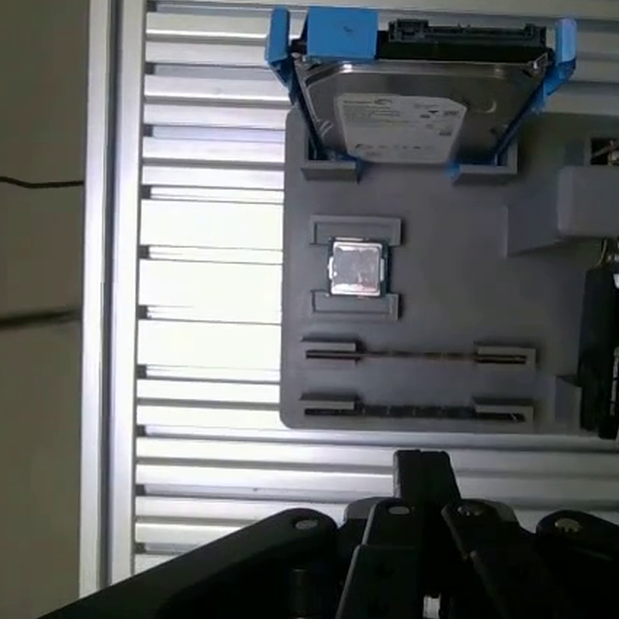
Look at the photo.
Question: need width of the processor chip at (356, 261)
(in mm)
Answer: 35 millimeters.

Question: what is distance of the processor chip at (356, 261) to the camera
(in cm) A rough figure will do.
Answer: 36 centimeters.

